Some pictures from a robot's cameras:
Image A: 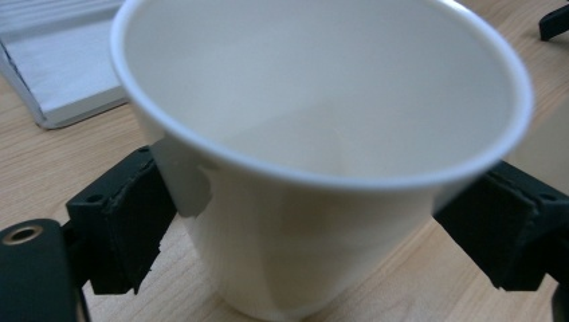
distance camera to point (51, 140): 16.0 cm
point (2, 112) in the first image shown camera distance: 16.8 cm
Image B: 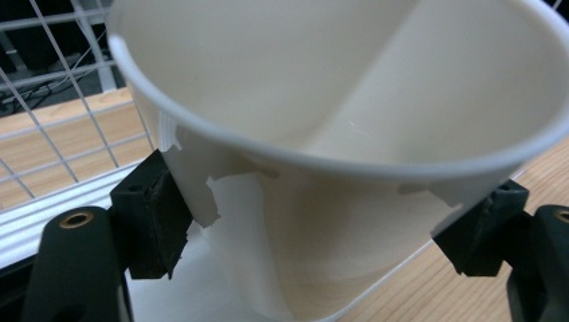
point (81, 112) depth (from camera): 26.8 cm
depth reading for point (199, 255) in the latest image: 16.6 cm
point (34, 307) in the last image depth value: 4.7 cm
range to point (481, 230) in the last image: 7.3 cm
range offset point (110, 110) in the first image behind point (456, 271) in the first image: 3.9 cm
